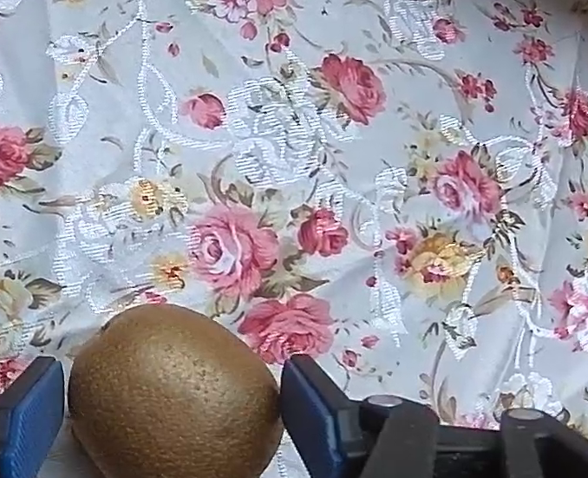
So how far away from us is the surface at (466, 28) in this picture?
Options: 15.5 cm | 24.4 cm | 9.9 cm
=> 24.4 cm
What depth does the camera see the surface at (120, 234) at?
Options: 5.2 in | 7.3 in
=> 7.3 in
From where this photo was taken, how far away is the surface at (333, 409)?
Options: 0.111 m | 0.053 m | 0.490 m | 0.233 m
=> 0.111 m
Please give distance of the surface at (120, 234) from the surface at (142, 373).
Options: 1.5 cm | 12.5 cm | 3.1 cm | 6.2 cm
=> 6.2 cm
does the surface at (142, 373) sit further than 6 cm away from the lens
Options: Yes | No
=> Yes
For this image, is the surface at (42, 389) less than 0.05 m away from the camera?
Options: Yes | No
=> No
